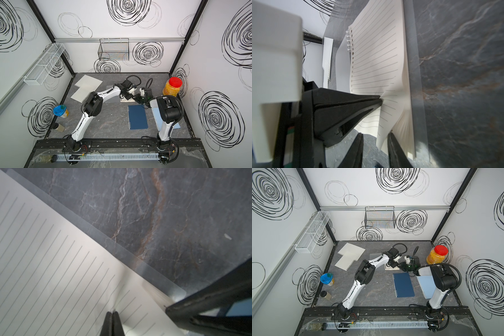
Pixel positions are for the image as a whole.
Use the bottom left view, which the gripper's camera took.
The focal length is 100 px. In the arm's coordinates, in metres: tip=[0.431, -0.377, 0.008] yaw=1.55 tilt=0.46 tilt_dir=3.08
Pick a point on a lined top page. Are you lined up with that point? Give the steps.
Lined top page: pixel (48, 268)
Where the gripper would land: (112, 313)
Offset right in the picture ~ -0.063 m
Offset up in the picture ~ 0.042 m
Picture right, in the arm's axes = (cos(yaw), sin(yaw)) = (cos(1.55), sin(1.55)) = (0.021, 1.000)
Picture up, in the arm's axes = (-sin(yaw), cos(yaw)) = (-1.000, 0.021)
Move = offset right * picture right + offset up * picture up = -0.063 * (0.021, 1.000) + 0.042 * (-1.000, 0.021) = (-0.043, -0.062) m
Target = tip + move = (0.431, -0.377) + (-0.043, -0.062) = (0.388, -0.439) m
Length of the move = sqrt((-0.043)**2 + (-0.062)**2) = 0.075 m
Lined up (within 0.02 m)? 0.075 >= 0.02, so no
